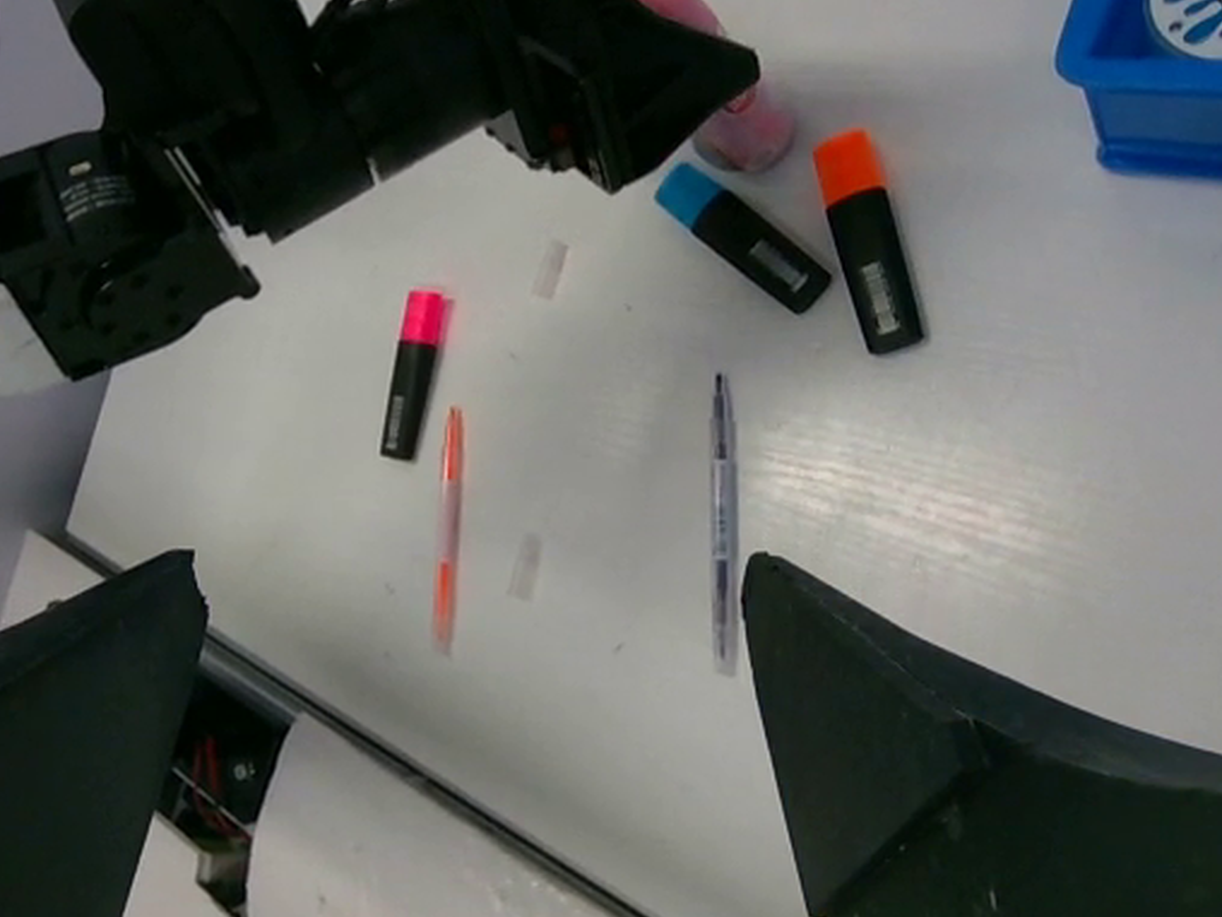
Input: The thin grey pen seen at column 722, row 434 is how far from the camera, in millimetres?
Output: It's 462 mm away.
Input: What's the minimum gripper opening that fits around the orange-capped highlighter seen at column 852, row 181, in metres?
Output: Probably around 0.026 m.
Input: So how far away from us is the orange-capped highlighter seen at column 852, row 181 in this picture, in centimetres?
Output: Looks like 42.9 cm.
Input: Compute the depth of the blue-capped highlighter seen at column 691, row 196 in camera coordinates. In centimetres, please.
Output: The depth is 48.0 cm.
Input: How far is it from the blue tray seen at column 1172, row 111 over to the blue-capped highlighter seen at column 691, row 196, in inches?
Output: Roughly 8.2 in.
